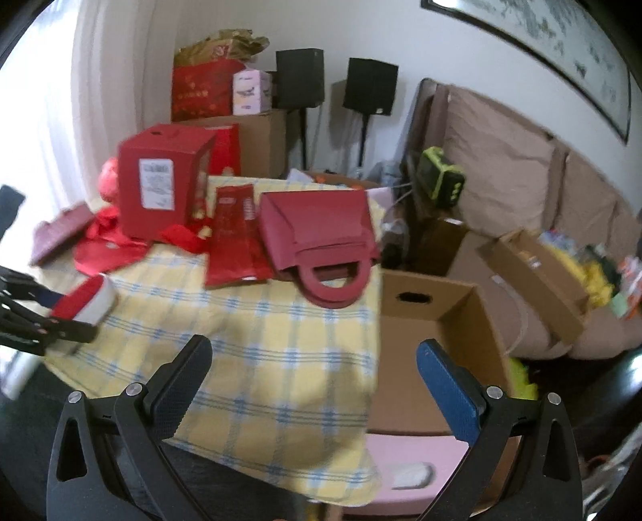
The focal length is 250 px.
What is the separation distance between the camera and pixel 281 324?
0.199 metres

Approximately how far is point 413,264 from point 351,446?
0.418 meters

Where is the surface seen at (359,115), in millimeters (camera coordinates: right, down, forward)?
(170, -628, 934)

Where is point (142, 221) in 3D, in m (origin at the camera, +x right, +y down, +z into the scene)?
(-0.211, -0.047, 0.236)

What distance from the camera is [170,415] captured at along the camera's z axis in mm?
59

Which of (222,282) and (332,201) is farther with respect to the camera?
(332,201)

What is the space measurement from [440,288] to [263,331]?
34.4 cm

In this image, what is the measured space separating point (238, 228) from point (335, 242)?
0.122m

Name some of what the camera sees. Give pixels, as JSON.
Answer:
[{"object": "open cardboard box", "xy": [433, 333]}]

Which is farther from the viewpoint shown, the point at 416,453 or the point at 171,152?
the point at 416,453

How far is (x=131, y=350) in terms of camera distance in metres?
0.153

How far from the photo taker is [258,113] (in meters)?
0.688

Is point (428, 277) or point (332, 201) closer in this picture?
point (332, 201)

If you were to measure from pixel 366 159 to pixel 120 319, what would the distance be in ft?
3.710

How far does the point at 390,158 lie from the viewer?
1062 millimetres

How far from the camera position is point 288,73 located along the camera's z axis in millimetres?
646

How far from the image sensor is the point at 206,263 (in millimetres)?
228

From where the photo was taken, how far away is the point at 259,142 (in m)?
0.712
